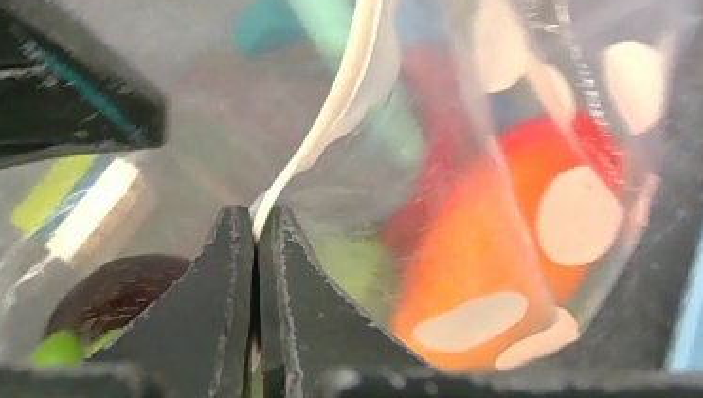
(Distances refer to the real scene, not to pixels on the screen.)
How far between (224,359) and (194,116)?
0.43m

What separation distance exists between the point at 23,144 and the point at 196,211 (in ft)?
0.91

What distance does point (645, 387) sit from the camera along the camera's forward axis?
36mm

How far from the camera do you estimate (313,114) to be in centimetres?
48.9

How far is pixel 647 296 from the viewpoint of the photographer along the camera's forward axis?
42.6 cm

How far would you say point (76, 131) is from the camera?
0.20m

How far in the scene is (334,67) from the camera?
19.37 inches

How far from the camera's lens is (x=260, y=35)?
515 millimetres

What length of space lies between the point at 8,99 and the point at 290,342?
0.13m

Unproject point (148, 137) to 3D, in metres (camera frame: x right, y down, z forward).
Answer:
(-0.052, -0.016, 0.205)

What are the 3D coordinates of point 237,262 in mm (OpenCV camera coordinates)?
(-16, 8, 111)

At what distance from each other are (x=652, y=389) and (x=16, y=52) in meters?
0.18

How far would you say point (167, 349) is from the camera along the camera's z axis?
0.268ft

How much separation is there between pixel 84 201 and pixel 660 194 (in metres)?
0.31

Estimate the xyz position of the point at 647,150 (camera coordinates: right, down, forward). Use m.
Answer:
(0.157, -0.027, 0.456)

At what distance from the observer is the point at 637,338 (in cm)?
41.8

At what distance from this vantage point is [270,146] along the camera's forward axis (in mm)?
482
